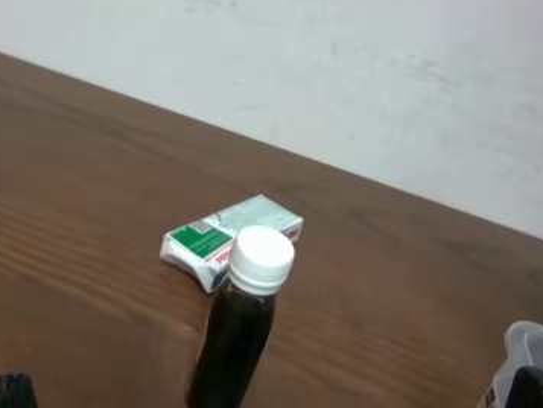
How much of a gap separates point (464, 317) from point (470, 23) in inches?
12.02

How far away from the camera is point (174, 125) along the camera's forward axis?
0.59m

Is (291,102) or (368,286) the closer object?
(368,286)

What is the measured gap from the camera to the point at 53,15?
1.965 ft

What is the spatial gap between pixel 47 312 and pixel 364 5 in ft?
1.43

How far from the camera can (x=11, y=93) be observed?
54.4 cm

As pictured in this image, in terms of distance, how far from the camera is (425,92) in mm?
564

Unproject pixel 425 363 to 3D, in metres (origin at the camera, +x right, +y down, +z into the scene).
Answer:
(0.115, 0.119, 0.368)

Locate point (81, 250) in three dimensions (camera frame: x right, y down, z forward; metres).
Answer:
(-0.141, 0.034, 0.362)

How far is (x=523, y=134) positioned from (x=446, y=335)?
11.28 inches

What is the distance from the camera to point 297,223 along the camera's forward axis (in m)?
0.42

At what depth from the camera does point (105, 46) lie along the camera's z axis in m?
0.60

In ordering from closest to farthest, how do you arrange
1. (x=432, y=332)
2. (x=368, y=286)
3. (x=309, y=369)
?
1. (x=309, y=369)
2. (x=432, y=332)
3. (x=368, y=286)

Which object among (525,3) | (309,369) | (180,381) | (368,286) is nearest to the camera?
(180,381)

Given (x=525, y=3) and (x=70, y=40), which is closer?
(x=525, y=3)

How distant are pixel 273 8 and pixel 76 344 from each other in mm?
416

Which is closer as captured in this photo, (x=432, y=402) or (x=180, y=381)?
(x=180, y=381)

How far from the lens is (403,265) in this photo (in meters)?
0.47

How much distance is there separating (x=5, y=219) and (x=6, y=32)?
1.196 feet

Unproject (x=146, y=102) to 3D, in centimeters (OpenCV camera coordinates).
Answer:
(-15.8, -12.8, 62.7)

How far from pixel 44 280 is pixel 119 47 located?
0.37 m

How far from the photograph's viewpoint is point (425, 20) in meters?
0.53

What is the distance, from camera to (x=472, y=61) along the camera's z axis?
1.777 feet
